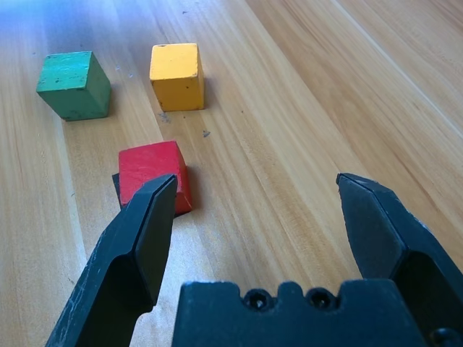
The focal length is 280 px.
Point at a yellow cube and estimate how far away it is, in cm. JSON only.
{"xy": [176, 70], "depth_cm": 22.8}
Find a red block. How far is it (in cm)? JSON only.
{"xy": [145, 163], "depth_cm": 19.4}
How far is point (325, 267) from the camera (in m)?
0.194
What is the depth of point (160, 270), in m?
0.100
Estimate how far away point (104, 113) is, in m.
0.257
